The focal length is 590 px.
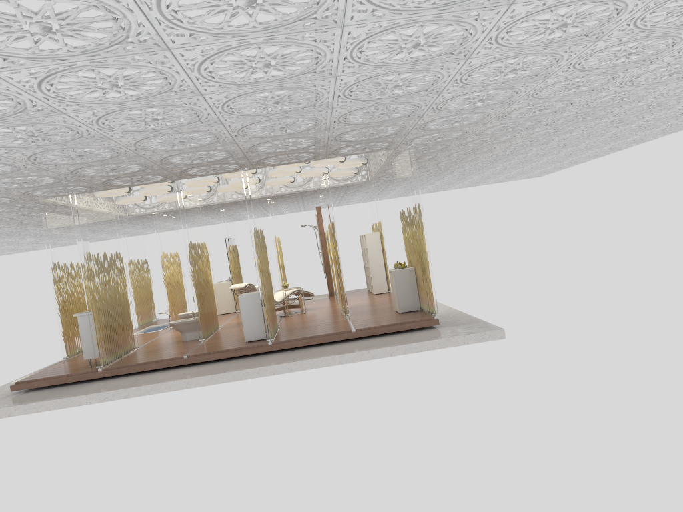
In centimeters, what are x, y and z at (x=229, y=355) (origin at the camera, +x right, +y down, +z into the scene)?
(-165, 146, 866)

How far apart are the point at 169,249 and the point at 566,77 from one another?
9.65 m

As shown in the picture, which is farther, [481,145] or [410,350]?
[481,145]

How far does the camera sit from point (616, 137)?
13556mm

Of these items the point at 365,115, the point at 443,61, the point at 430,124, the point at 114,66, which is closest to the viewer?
the point at 114,66

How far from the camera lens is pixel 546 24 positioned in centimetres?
485

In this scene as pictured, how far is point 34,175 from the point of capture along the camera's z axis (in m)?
7.91

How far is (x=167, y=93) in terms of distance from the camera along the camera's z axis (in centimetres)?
516

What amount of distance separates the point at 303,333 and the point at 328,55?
17.2 feet

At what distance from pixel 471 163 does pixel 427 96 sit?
8051 mm

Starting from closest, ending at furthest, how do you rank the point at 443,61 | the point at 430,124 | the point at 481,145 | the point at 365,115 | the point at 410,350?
the point at 443,61 < the point at 365,115 < the point at 410,350 < the point at 430,124 < the point at 481,145

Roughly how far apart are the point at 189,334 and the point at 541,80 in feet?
23.3

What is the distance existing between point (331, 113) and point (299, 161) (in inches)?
130

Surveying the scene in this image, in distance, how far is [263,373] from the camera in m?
7.77

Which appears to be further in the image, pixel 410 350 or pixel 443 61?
pixel 410 350

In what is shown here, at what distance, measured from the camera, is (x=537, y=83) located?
271 inches

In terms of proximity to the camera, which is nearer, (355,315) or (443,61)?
(443,61)

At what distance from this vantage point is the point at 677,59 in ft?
22.1

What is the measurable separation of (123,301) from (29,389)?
196 centimetres

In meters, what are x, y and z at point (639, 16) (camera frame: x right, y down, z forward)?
(2.52, -2.02, 4.99)

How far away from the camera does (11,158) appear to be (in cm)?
673

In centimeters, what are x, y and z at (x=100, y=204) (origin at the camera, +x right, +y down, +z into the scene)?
(-390, -84, 956)

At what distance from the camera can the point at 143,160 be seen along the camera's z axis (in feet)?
26.3
